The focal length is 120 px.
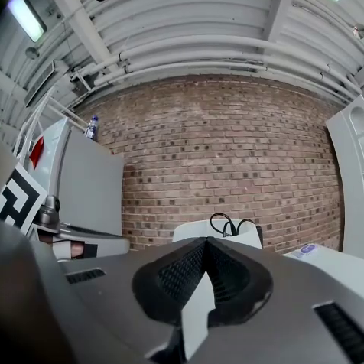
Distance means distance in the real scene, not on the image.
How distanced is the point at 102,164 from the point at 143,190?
1.155 ft

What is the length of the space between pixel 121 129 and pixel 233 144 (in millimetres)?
1071

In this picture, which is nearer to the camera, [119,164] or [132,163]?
[119,164]

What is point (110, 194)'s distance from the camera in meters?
0.773

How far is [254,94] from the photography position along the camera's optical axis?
0.833 meters

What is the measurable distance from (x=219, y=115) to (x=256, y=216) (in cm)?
88.2

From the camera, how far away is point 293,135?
69.7 cm

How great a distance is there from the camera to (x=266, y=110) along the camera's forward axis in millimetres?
784

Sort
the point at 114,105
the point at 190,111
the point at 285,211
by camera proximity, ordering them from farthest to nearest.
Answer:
the point at 114,105 → the point at 190,111 → the point at 285,211

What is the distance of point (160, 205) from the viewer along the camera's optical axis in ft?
2.873

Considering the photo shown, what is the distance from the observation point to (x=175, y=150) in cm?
91.0

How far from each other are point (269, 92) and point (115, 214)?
1807 millimetres

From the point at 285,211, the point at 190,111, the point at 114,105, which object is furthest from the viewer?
the point at 114,105

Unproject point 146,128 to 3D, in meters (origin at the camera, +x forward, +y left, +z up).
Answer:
(1.007, 0.336, 0.484)

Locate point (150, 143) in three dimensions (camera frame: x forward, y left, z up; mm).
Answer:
(972, 277, 325)

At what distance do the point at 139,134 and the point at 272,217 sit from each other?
51.96 inches

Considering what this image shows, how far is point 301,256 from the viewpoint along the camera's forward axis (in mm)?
394

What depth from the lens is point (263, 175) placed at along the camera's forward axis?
729mm

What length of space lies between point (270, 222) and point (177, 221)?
0.692 metres

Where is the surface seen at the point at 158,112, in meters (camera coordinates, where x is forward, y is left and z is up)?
(1.010, 0.241, 0.654)

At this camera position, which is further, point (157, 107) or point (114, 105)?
point (114, 105)

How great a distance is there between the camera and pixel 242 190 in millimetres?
755
